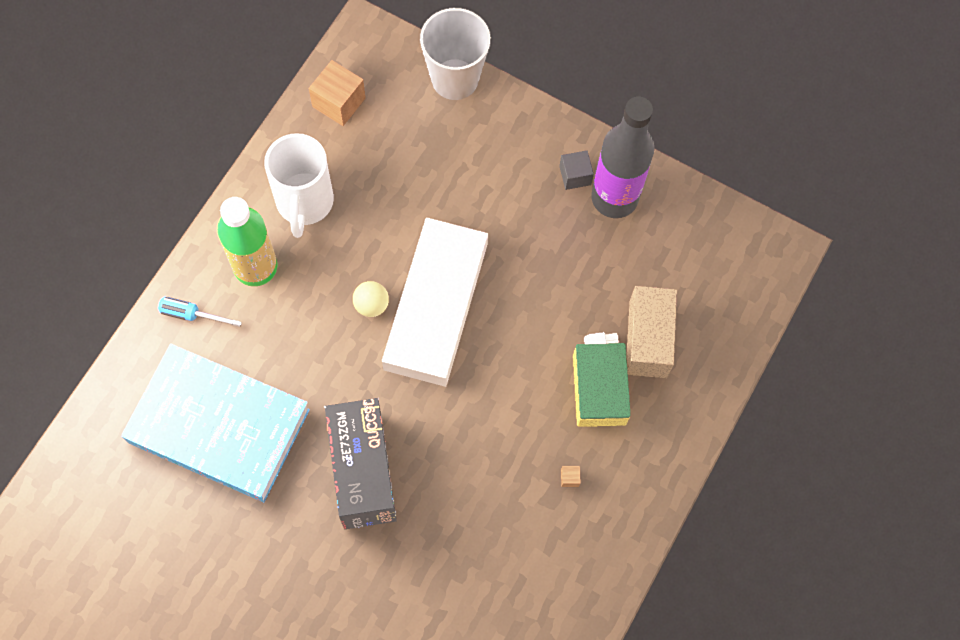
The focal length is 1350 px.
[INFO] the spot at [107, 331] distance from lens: 2.53 m
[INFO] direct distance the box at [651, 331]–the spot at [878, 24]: 1.48 m
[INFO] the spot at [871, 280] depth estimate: 2.59 m
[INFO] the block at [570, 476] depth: 1.56 m
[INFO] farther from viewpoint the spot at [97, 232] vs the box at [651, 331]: The spot at [97, 232]
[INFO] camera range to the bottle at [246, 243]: 1.53 m
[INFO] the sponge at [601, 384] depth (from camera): 1.58 m
